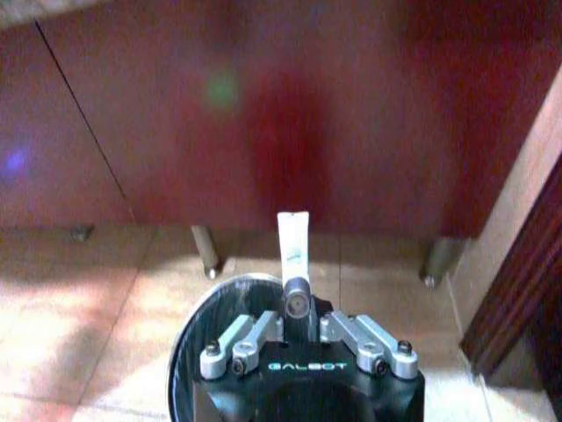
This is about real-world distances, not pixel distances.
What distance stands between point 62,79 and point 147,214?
10.04 inches

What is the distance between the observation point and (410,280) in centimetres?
76.0

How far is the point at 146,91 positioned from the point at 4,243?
93.5 centimetres

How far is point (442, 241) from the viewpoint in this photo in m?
0.665

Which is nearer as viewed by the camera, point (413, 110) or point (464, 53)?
point (464, 53)

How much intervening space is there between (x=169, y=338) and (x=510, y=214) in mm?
776

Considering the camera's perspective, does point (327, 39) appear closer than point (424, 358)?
Yes

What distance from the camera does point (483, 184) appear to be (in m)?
0.505

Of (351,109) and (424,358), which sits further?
(424,358)

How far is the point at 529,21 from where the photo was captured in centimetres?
36.0

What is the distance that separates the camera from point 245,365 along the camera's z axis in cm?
12.0

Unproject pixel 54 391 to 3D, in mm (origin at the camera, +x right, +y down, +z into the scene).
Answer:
(-570, 329, 701)

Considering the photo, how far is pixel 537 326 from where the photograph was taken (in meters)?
0.468

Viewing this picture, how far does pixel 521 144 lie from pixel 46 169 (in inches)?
36.16

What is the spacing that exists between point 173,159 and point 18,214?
1.645ft

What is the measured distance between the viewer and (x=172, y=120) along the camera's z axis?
511mm

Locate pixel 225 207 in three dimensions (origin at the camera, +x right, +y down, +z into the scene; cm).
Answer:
(-12.8, -1.2, 62.2)

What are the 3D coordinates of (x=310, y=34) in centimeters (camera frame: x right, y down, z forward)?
(3.8, -19.2, 40.4)

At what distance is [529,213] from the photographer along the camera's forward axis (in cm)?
41.3

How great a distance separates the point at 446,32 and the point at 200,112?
38.5cm

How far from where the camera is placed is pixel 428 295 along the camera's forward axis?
2.402 ft

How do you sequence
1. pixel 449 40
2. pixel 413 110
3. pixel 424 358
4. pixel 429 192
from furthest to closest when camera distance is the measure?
pixel 424 358 > pixel 429 192 > pixel 413 110 > pixel 449 40

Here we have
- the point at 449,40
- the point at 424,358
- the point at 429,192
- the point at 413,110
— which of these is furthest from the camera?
the point at 424,358
